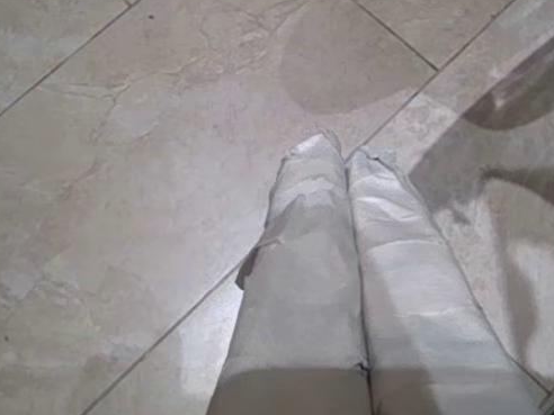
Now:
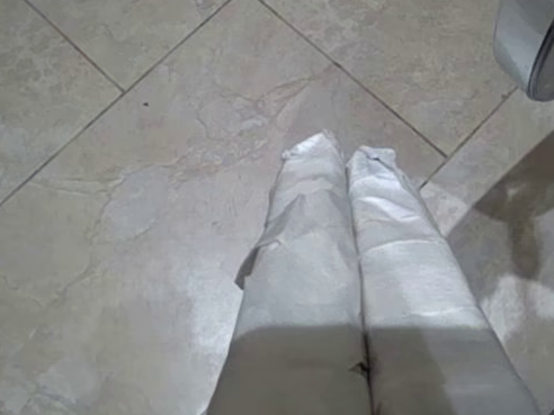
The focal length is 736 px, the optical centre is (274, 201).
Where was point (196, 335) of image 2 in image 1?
[195, 229]
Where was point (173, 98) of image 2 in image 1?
[178, 12]
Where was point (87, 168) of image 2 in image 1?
[93, 74]
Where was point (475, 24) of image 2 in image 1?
out of view
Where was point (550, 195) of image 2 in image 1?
[535, 106]
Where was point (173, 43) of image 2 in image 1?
out of view
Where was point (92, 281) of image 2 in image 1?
[97, 178]
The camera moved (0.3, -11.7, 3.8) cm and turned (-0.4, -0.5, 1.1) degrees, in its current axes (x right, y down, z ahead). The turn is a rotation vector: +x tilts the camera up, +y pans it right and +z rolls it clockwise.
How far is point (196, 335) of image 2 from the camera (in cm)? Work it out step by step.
Same point in image 1: (195, 229)
Lens distortion: small
Without the rotation = (195, 229) rotated by (0.4, 0.5, -1.1) degrees = (202, 225)
Shift in y = 225 - 335 = -110 px
Pixels from centre = 225 - 201 = 24 px
Depth = (focal length * move down - pixels from centre * move ahead) / shift = (736 * (-11.7) - 24 * 3.8) / (-110) = (-8611.2 - 91.2) / (-110) = -8702.4 / (-110) = 79.1 cm
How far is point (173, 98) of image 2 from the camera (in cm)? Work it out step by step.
Same point in image 1: (178, 12)
Lens distortion: small
Without the rotation = (178, 12) rotated by (0.4, 0.5, -1.1) degrees = (181, 9)
Shift in y = 9 - 98 = -89 px
Pixels from centre = 9 - 201 = -192 px
Depth = (focal length * move down - pixels from centre * move ahead) / shift = (736 * (-11.7) - (-192) * 3.8) / (-89) = (-8611.2 - (-729.6)) / (-89) = -7881.6 / (-89) = 88.6 cm
